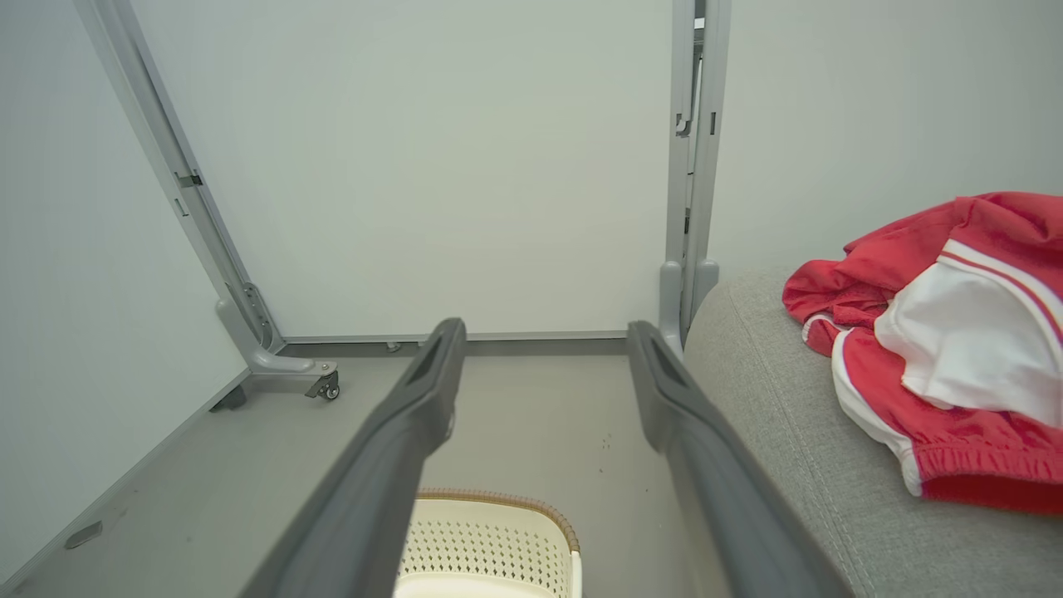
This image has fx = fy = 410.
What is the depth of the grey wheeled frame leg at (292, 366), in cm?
86.6
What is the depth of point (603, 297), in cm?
84.8
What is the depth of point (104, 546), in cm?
65.1
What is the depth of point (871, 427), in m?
0.246
